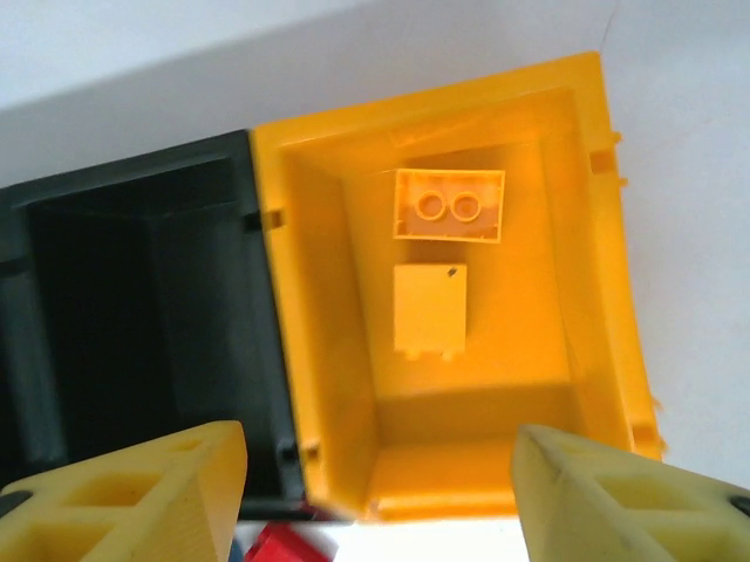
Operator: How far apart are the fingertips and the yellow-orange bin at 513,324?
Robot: About 5.8 inches
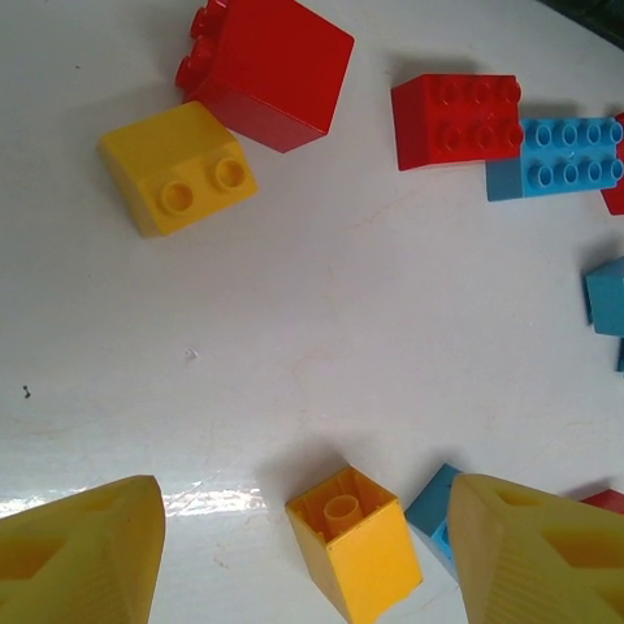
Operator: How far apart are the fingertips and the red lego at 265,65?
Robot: About 4.5 inches
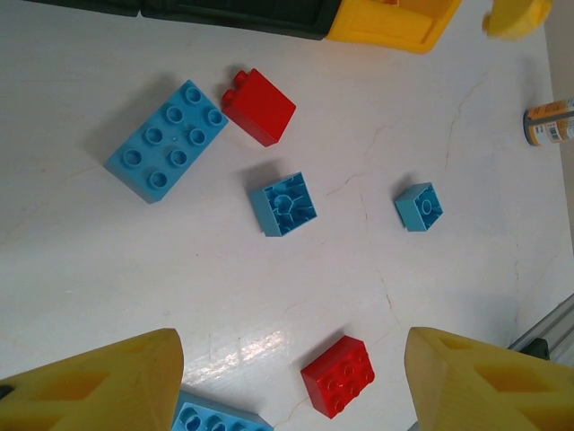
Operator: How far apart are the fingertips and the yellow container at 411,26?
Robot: About 10.8 inches
